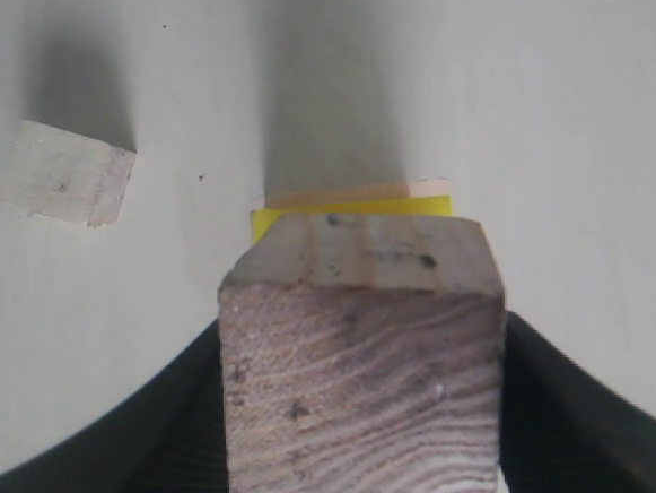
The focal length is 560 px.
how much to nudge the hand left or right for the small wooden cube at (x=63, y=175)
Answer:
left by 13.2 centimeters
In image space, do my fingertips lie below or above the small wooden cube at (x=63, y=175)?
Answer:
below
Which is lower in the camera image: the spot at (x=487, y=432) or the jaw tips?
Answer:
the spot at (x=487, y=432)
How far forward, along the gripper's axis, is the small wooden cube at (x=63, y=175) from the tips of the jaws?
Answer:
about 14.0 centimeters
